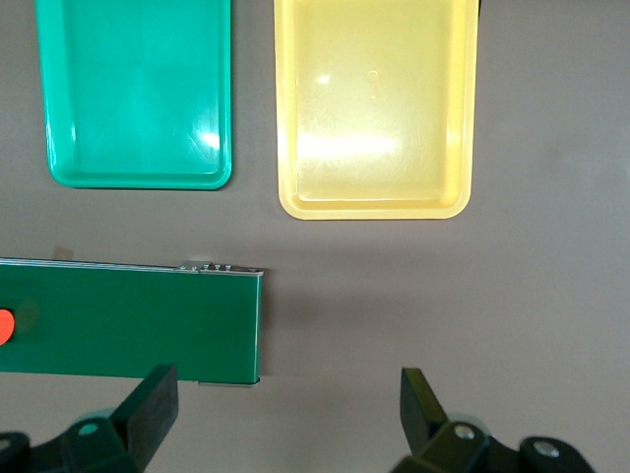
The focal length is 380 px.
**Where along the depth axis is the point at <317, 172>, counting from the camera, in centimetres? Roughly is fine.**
54

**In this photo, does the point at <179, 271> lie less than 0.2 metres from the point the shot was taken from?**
no

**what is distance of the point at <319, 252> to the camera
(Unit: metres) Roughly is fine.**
0.56

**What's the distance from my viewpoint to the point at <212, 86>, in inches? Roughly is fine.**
21

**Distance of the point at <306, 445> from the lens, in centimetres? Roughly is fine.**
60

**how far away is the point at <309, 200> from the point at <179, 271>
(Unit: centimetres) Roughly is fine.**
20

